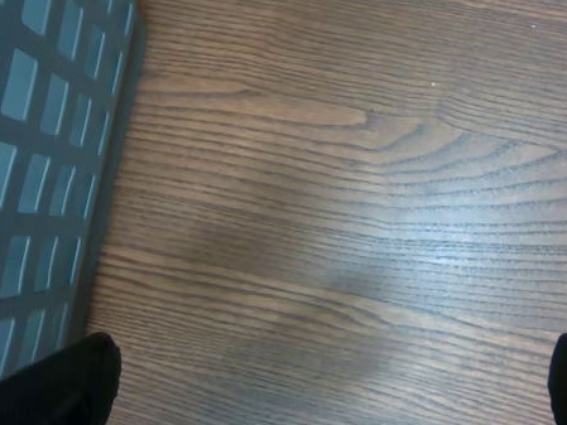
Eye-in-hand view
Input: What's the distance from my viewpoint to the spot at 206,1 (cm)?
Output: Roughly 29.8 cm.
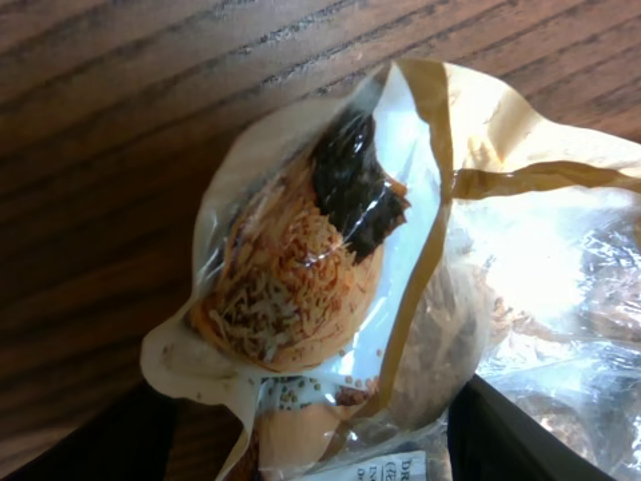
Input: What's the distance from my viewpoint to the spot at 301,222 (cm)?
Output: Roughly 7.1 cm.
